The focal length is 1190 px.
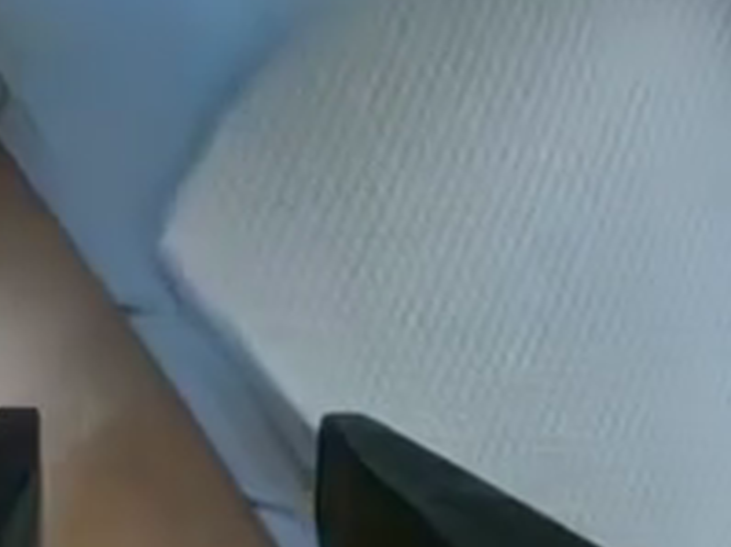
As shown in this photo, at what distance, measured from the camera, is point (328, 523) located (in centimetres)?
9.9

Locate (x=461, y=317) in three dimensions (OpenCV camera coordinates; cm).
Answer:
(1.1, 0.5, 15.4)

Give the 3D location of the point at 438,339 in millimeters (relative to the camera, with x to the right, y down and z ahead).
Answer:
(8, 8, 152)

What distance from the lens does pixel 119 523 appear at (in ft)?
0.45

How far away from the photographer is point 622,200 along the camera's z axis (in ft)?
0.55

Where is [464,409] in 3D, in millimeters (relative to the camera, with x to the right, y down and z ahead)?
(11, 17, 152)

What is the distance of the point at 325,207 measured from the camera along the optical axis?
0.15 metres

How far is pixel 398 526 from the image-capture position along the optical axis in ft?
0.28

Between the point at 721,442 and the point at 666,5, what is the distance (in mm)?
59

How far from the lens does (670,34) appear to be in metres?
0.17

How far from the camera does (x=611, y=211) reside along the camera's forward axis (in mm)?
166

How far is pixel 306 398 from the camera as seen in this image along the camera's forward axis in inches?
5.55

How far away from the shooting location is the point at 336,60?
149 mm
